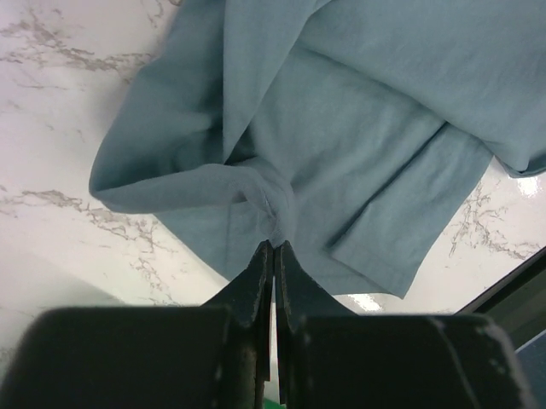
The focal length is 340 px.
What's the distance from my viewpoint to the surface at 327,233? 29.4 cm
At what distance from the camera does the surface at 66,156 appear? 21.4 cm
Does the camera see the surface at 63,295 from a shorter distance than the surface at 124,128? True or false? false
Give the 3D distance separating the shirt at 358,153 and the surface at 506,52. 13.6 cm
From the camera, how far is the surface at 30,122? 20.0 cm
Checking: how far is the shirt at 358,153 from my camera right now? 26.6 cm
